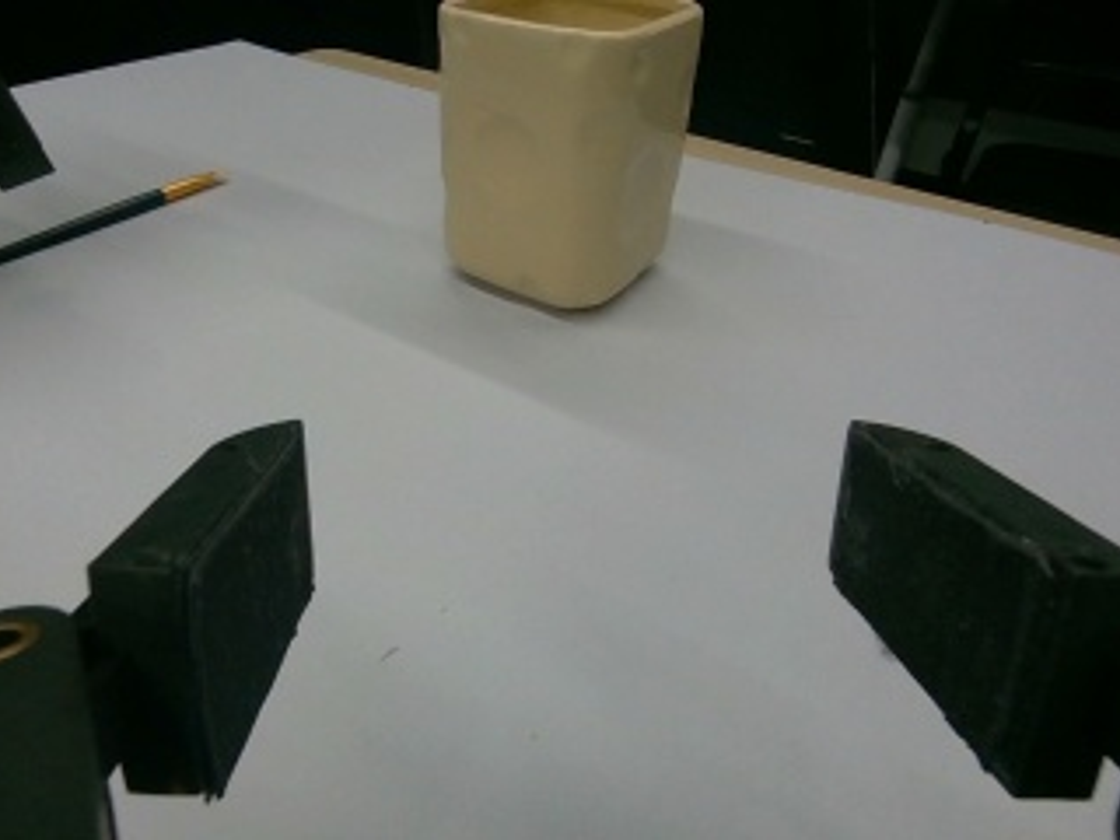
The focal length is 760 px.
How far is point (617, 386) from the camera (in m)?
0.284
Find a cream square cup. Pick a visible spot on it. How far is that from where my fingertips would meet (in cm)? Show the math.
Where the fingertips would meet: at (566, 463), depth ≈ 11.2 cm
Cream square cup: at (565, 75), depth ≈ 25.6 cm
Ahead = object depth − fingertip depth = 25.6 − 11.2 = 14.4 cm
Right of the fingertips ≈ 1.1 cm
Down from the fingertips ≈ -12.3 cm
Distance = √(ahead² + right² + down²) = √(14.4² + 1.1² + (-12.3)²) = 19.0 cm
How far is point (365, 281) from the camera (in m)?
0.341
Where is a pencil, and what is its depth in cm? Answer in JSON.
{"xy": [190, 183], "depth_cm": 41.0}
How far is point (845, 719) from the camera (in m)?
0.181
